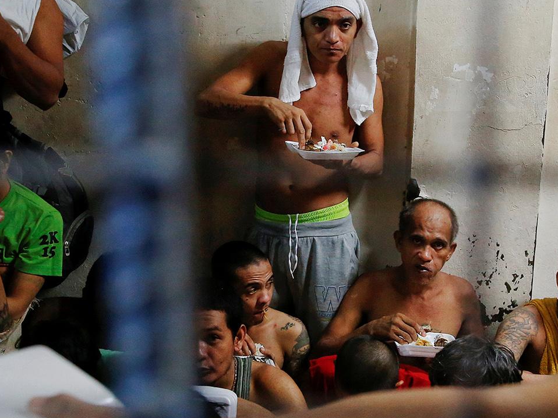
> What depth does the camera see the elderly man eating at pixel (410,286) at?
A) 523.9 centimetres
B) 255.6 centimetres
B) 255.6 centimetres
